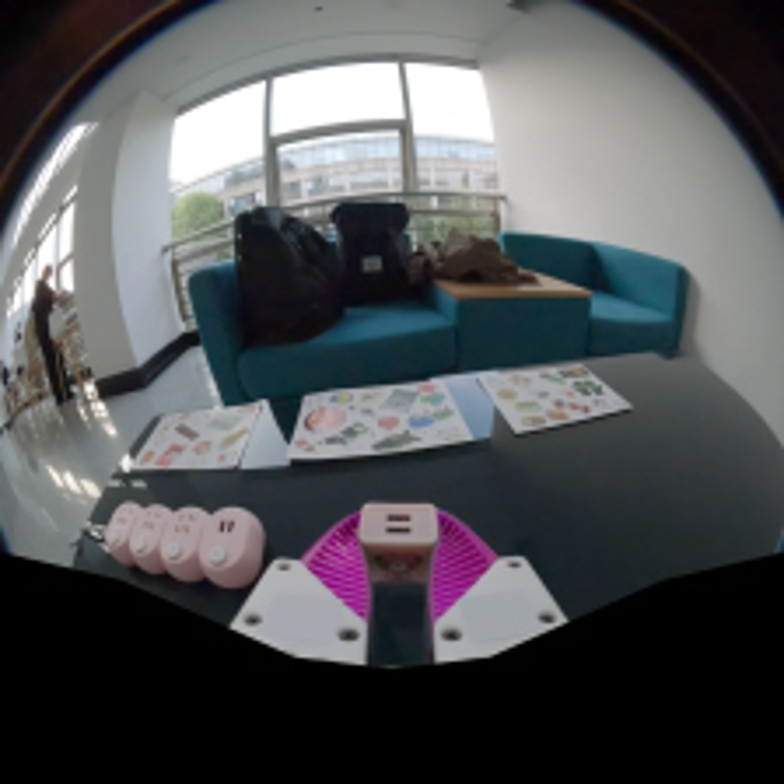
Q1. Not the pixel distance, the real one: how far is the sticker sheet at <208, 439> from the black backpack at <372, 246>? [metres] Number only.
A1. 0.917

